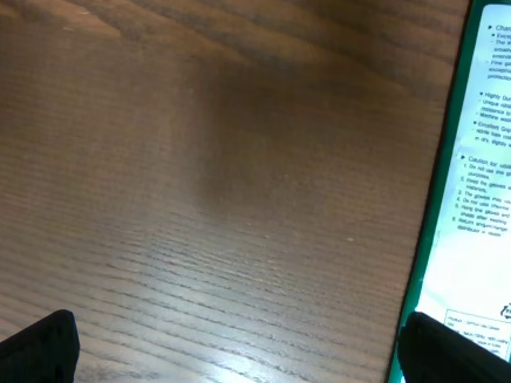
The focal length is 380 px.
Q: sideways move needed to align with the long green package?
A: To be in line with the long green package, the fingertips should slide 5.5 inches right.
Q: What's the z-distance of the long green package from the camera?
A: The camera is separated from the long green package by 7.5 inches.
